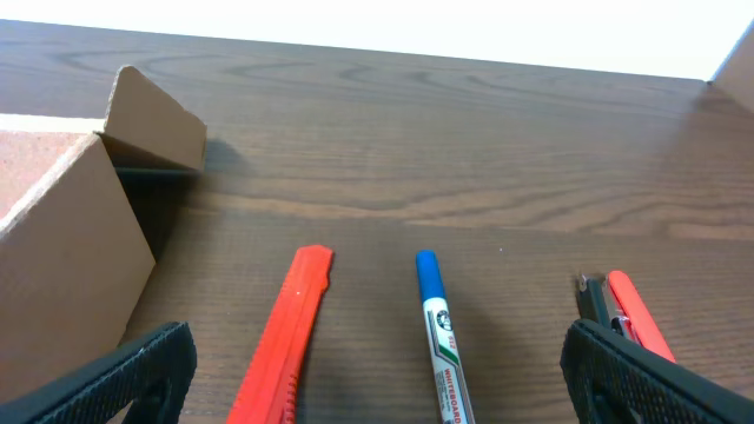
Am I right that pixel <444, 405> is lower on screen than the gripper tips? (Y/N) Y.
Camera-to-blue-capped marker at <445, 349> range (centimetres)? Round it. Looks like 21 cm.
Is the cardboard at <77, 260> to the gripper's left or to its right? I'm going with left.
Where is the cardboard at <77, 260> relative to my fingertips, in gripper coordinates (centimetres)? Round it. Move the gripper 13 cm left, 2 cm down and 7 cm forward.
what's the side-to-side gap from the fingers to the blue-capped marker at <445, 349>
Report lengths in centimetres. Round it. That's 4 cm right.
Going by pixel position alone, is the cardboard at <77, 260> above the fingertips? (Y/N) Y.
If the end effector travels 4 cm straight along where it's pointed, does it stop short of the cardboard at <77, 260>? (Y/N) Y
